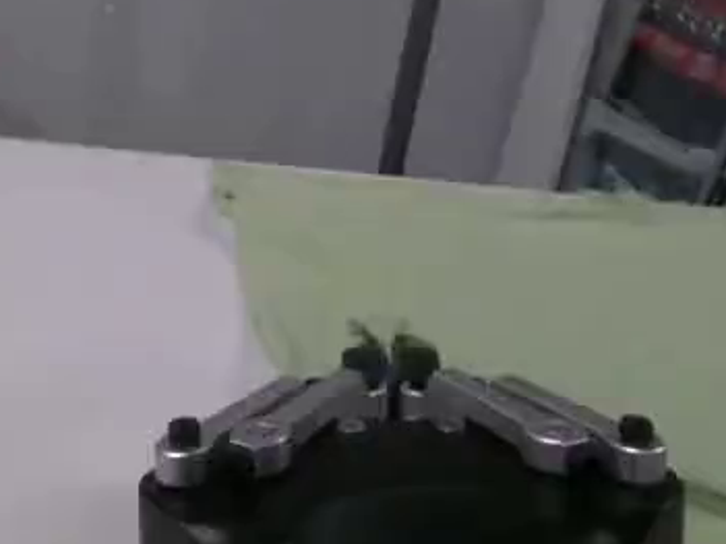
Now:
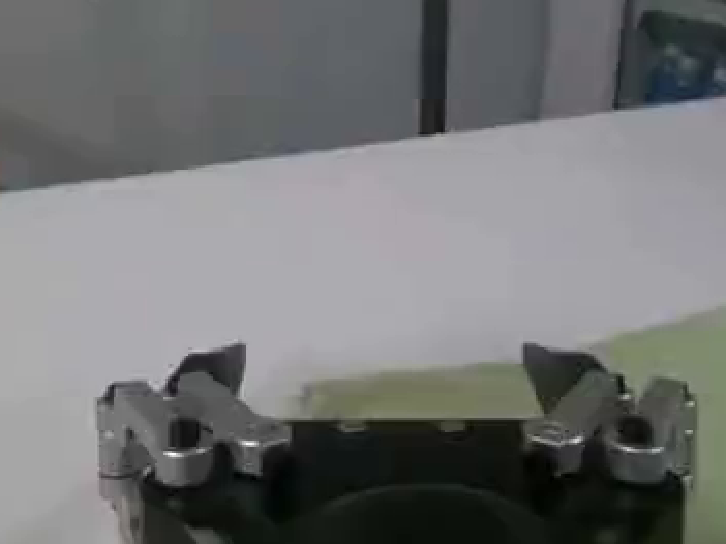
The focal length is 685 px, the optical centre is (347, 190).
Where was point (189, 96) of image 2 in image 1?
[165, 113]
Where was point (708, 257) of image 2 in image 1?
[515, 300]
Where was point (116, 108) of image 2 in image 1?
[95, 109]
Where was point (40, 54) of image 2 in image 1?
[36, 44]
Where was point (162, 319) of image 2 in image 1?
[64, 248]
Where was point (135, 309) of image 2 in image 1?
[45, 237]
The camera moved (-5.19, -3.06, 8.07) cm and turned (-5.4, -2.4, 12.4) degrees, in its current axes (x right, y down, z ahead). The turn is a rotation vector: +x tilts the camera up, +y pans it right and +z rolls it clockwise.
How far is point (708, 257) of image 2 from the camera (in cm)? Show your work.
Same point in image 1: (515, 300)
Lens distortion: small
Without the rotation = (515, 300) rotated by (5.4, 2.4, -12.4) degrees = (557, 194)
Shift in x = 557 − 708 = -151 px
Pixels from centre = 557 − 347 = 210 px
Depth = (focal length × move right − pixels from centre × move ahead) ÷ shift = (685 × (-5.19) − 210 × 8.07) ÷ (-151) = (-3555.15 − 1694.7) ÷ (-151) = -5249.85 ÷ (-151) = 34.8 cm
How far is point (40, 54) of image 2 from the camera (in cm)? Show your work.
Same point in image 1: (36, 44)
Lens distortion: small
Without the rotation = (36, 44) rotated by (5.4, 2.4, -12.4) degrees = (33, 47)
Shift in x = 33 − 40 = -7 px, too small to triangulate
Depth by eye ≈ 138.3 cm
